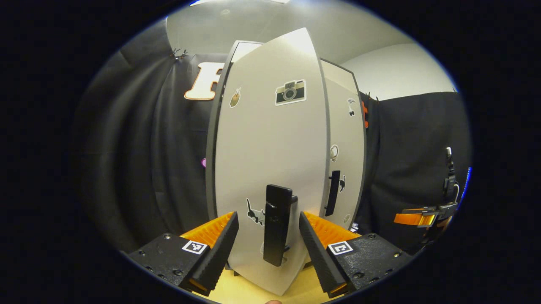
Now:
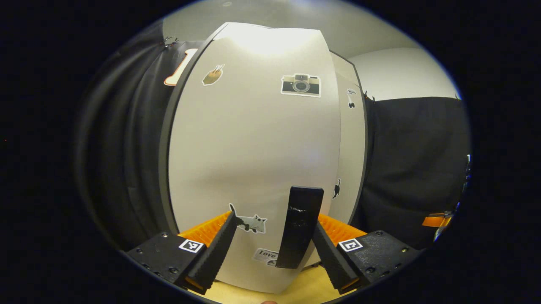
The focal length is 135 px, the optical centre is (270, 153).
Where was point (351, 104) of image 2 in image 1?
[352, 113]
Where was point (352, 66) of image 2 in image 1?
[351, 76]
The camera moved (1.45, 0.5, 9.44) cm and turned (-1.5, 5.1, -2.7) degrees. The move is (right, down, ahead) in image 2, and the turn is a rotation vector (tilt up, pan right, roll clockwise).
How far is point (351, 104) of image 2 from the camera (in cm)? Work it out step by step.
Same point in image 1: (352, 113)
Lens distortion: too large to triangulate
Estimated depth ≈ 33.5 cm
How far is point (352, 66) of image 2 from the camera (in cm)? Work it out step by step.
Same point in image 1: (351, 76)
Lens distortion: too large to triangulate
Estimated depth ≈ 36.6 cm
